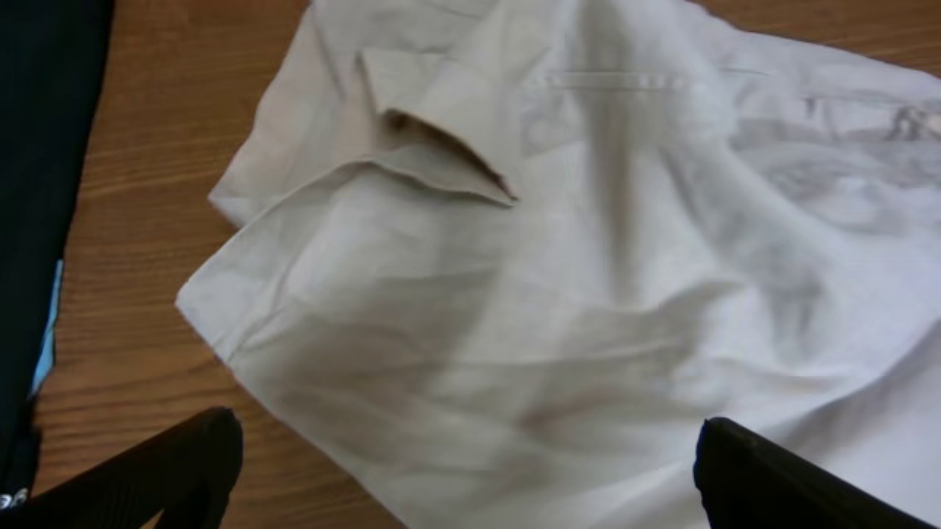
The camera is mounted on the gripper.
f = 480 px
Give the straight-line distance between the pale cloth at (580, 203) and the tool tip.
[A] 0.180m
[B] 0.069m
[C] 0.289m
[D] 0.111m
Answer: A
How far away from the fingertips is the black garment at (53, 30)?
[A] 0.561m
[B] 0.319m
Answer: B
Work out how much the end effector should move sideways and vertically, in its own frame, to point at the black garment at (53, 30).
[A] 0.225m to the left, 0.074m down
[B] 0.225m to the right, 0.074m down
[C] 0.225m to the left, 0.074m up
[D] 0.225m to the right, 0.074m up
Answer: C
